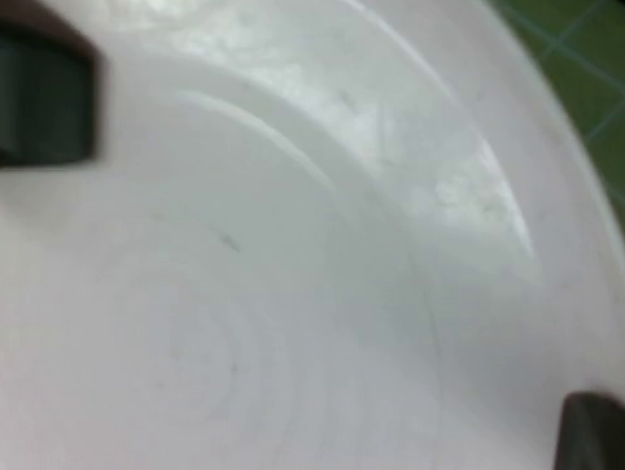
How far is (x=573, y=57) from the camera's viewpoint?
0.377 metres

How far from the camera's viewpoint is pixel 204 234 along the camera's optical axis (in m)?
0.152

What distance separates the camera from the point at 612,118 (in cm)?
36.0

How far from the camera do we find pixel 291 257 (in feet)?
0.475

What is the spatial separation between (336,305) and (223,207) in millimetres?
29

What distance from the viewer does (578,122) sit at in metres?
0.365

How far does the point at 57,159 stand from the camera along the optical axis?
0.147m

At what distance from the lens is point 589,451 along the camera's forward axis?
10.1 centimetres

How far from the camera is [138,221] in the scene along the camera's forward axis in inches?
6.20

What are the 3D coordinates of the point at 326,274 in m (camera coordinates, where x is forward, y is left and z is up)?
(0.143, -0.002, -0.007)

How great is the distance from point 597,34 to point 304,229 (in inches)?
11.24

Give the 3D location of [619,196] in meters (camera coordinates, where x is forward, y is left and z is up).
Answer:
(0.347, -0.134, 0.017)

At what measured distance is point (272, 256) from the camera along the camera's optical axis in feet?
0.480

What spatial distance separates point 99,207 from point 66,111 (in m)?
0.022

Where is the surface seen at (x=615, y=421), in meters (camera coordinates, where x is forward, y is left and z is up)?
(0.104, -0.040, -0.024)
